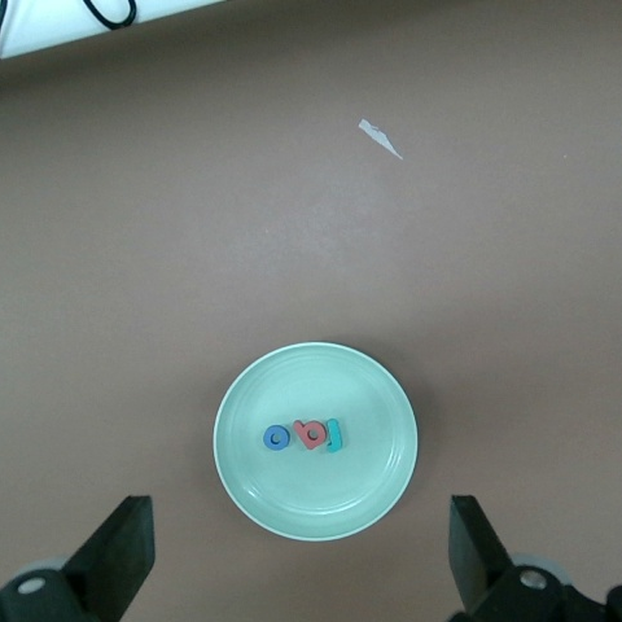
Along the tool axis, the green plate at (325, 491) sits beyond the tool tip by 0.338 metres.
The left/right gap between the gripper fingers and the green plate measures 0.001 metres to the right.
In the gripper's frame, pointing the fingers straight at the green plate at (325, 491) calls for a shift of 0.001 metres to the right and 0.147 metres down.
